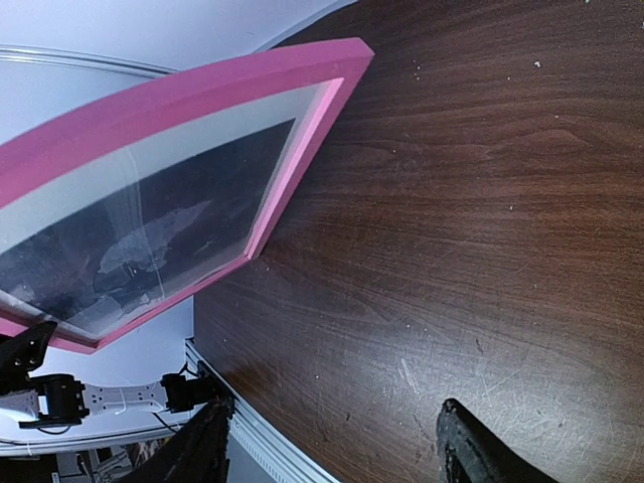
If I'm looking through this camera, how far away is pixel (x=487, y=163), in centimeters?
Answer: 28.5 cm
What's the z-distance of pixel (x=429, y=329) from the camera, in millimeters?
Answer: 329 mm
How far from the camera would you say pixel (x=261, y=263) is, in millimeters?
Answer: 573 mm
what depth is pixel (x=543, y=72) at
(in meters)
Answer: 0.236 m
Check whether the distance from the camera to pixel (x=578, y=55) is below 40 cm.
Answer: yes
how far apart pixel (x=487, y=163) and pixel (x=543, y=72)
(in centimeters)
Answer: 10.3 cm
